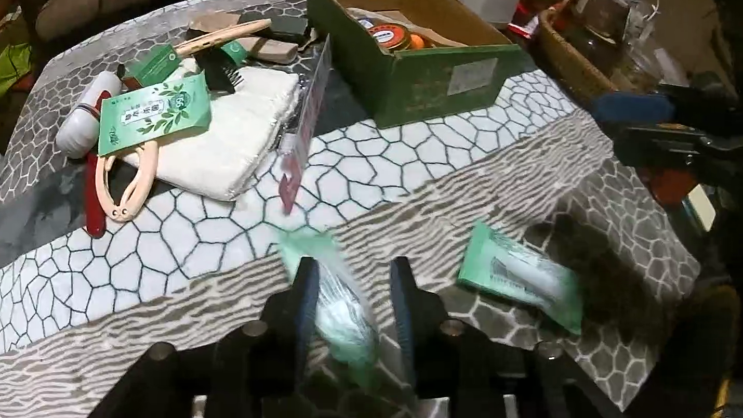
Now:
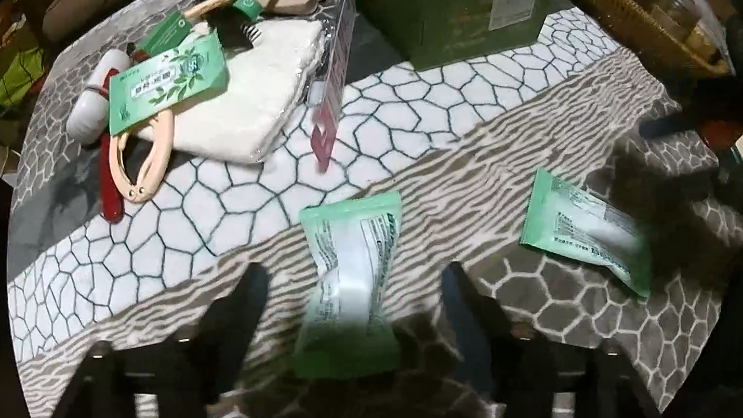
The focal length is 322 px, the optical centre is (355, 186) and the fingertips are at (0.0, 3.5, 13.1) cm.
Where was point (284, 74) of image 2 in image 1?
[261, 121]
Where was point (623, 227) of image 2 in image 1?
[555, 276]
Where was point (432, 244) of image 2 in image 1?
[377, 284]
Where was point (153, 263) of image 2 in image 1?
[131, 279]
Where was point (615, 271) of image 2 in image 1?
[547, 311]
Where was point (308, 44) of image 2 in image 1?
[284, 95]
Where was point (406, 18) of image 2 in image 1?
[373, 80]
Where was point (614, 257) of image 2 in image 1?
[546, 298]
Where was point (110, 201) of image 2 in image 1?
[93, 217]
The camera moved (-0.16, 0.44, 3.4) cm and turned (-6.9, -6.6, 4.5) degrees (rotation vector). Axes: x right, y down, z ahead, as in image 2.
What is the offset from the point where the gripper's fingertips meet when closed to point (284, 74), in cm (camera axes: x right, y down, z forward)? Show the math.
Same point in image 1: (261, 121)
Lens distortion: too large to triangulate
Depth ≈ 24.8 cm
Right of the camera ≈ -5.8 cm
Down from the camera ≈ -9.2 cm
Offset = (right, down, depth) - fingertips = (-5.8, -9.2, 24.8) - (0.0, 3.5, 13.1) = (-5.8, -12.7, 11.7) cm
Is that point where the fingertips would close? no
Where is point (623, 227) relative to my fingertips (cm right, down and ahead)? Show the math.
Same point in image 1: (555, 276)
Lens distortion: too large to triangulate
Depth ≈ 18.4 cm
Right of the camera ≈ 20.8 cm
Down from the camera ≈ 3.2 cm
Offset = (right, down, depth) - fingertips = (20.8, 3.2, 18.4) - (0.0, 3.5, 13.1) = (20.8, -0.3, 5.3) cm
Is that point where the fingertips would close? no
